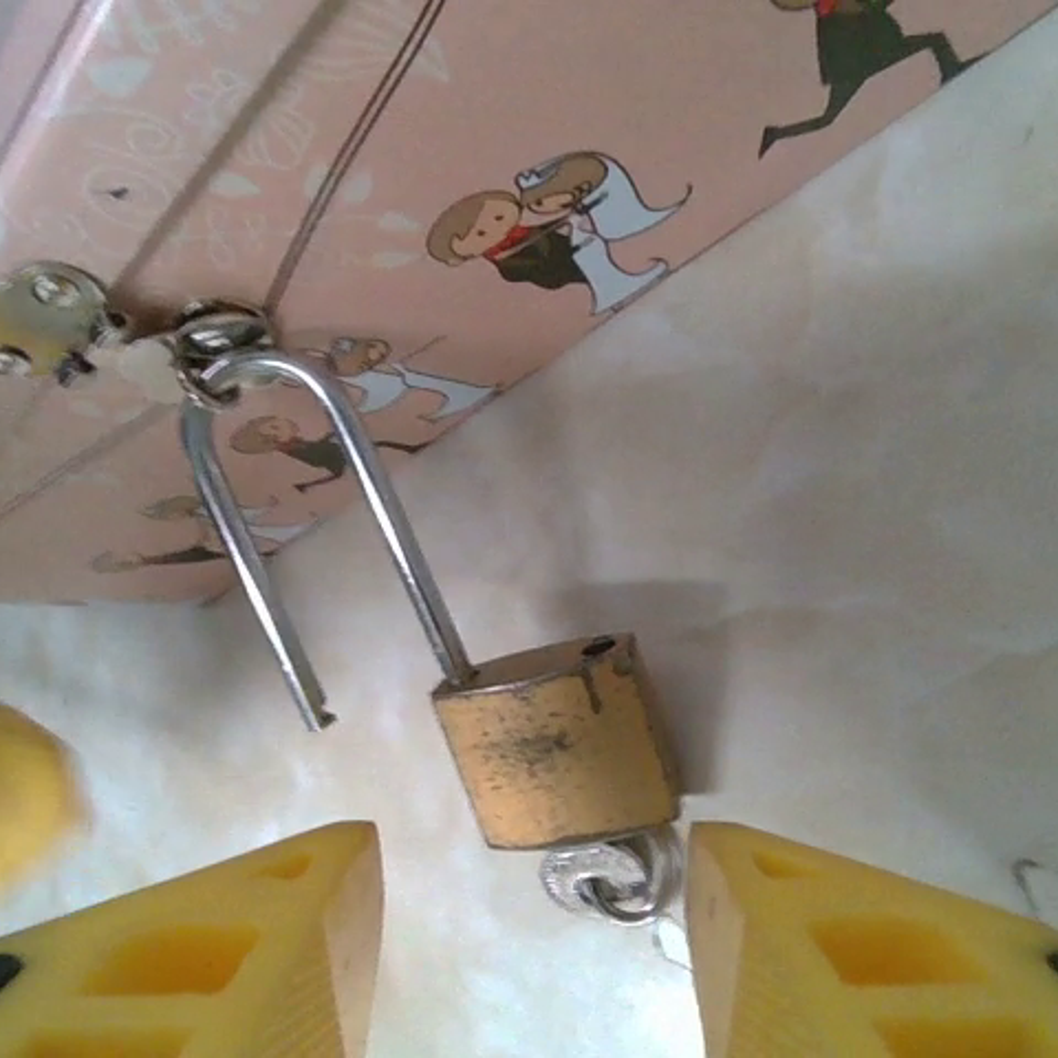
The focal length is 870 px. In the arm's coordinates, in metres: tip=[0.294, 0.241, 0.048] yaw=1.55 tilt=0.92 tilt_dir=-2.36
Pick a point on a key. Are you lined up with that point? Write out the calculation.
Key: pixel (607, 882)
Going straight down, the gripper lands at: (689, 825)
Offset right in the image: about -0.019 m
Offset up in the image: about -0.012 m
Image right, in the arm's axes = (cos(yaw), sin(yaw)) = (cos(1.55), sin(1.55)) = (0.021, 1.000)
Image up, in the arm's axes = (-sin(yaw), cos(yaw)) = (-1.000, 0.021)
Move = offset right * image right + offset up * image up = -0.019 * (0.021, 1.000) + (-0.012) * (-1.000, 0.021) = (0.012, -0.019) m
Target = tip + move = (0.294, 0.241) + (0.012, -0.019) = (0.306, 0.222) m
Length of the move = sqrt(0.012^2 + (-0.019)^2) = 0.022 m
Lined up (within 0.02 m)? 0.022 >= 0.02, so no
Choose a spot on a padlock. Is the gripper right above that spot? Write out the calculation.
Padlock: pixel (552, 761)
Going straight down, the gripper lands at: (689, 825)
Offset right in the image: about -0.014 m
Offset up in the image: about 0.008 m
Image right, in the arm's axes = (cos(yaw), sin(yaw)) = (cos(1.55), sin(1.55)) = (0.021, 1.000)
Image up, in the arm's axes = (-sin(yaw), cos(yaw)) = (-1.000, 0.021)
Move = offset right * image right + offset up * image up = -0.014 * (0.021, 1.000) + 0.008 * (-1.000, 0.021) = (-0.008, -0.014) m
Target = tip + move = (0.294, 0.241) + (-0.008, -0.014) = (0.286, 0.227) m
Length of the move = sqrt((-0.008)^2 + (-0.014)^2) = 0.016 m
Lined up (within 0.02 m)? 0.016 < 0.02, so yes
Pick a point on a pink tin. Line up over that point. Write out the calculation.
Pink tin: pixel (265, 221)
Going straight down, the gripper lands at: (689, 825)
Offset right in the image: about -0.017 m
Offset up in the image: about 0.071 m
Image right, in the arm's axes = (cos(yaw), sin(yaw)) = (cos(1.55), sin(1.55)) = (0.021, 1.000)
Image up, in the arm's axes = (-sin(yaw), cos(yaw)) = (-1.000, 0.021)
Move = offset right * image right + offset up * image up = -0.017 * (0.021, 1.000) + 0.071 * (-1.000, 0.021) = (-0.071, -0.016) m
Target = tip + move = (0.294, 0.241) + (-0.071, -0.016) = (0.223, 0.225) m
Length of the move = sqrt((-0.071)^2 + (-0.016)^2) = 0.073 m
Lined up before moving (within 0.02 m)? 0.073 >= 0.02, so no
